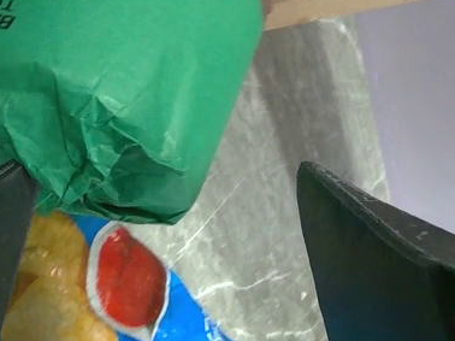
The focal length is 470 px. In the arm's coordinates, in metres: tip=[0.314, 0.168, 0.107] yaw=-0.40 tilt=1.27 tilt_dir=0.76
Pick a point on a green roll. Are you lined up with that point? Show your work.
Green roll: at (82, 51)
Spot straight below the gripper: (165, 169)
Error right in the picture ≈ -0.041 m
Error up in the picture ≈ 0.027 m
Picture right, in the arm's axes = (cos(yaw), sin(yaw)) = (cos(-0.40), sin(-0.40)) = (0.921, -0.389)
Picture up, in the arm's axes = (-sin(yaw), cos(yaw)) = (0.389, 0.921)
Move = error right * picture right + error up * picture up = -0.041 * (0.921, -0.389) + 0.027 * (0.389, 0.921) = (-0.027, 0.041) m
Target = tip + move = (0.314, 0.168) + (-0.027, 0.041) = (0.287, 0.209) m
Length of the move = sqrt((-0.027)^2 + 0.041^2) = 0.049 m
Lined up (within 0.02 m)? 0.049 >= 0.02, so no
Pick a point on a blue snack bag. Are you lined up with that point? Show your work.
Blue snack bag: at (104, 324)
Spot straight below the gripper: (165, 169)
Error right in the picture ≈ 0.035 m (measured in the arm's xy plane; from this camera angle, the point appears left of the landing spot)
Error up in the picture ≈ -0.063 m
Picture right, in the arm's axes = (cos(yaw), sin(yaw)) = (cos(-0.40), sin(-0.40)) = (0.921, -0.389)
Picture up, in the arm's axes = (-sin(yaw), cos(yaw)) = (0.389, 0.921)
Move = error right * picture right + error up * picture up = 0.035 * (0.921, -0.389) + (-0.063) * (0.389, 0.921) = (0.008, -0.072) m
Target = tip + move = (0.314, 0.168) + (0.008, -0.072) = (0.322, 0.096) m
Length of the move = sqrt(0.008^2 + (-0.072)^2) = 0.072 m
Lined up (within 0.02 m)? 0.072 >= 0.02, so no
